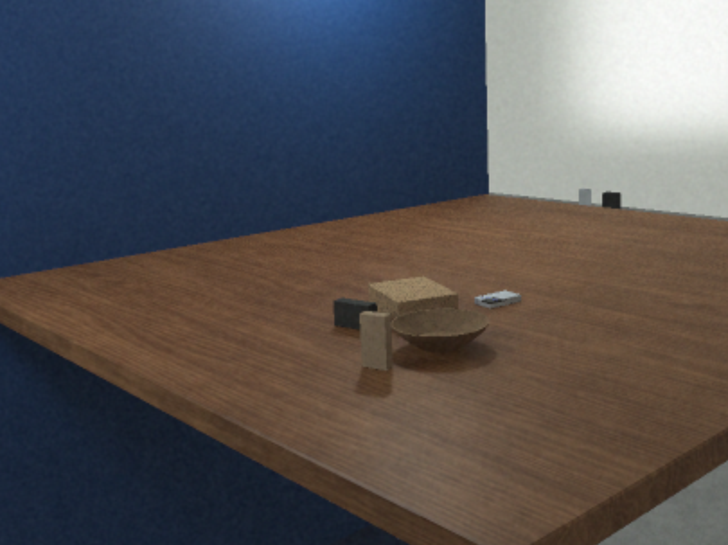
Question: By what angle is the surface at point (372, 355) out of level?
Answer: about 90°

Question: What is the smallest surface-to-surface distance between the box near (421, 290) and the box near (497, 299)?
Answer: about 48 mm

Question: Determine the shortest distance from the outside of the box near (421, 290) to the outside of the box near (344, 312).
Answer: about 20 mm

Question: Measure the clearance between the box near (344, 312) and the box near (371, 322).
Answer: about 113 mm

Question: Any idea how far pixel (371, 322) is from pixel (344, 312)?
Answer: about 158 mm

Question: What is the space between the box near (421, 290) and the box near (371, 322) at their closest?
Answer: about 123 mm

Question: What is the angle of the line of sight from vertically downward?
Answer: about 77°

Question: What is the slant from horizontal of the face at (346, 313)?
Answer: about 89°

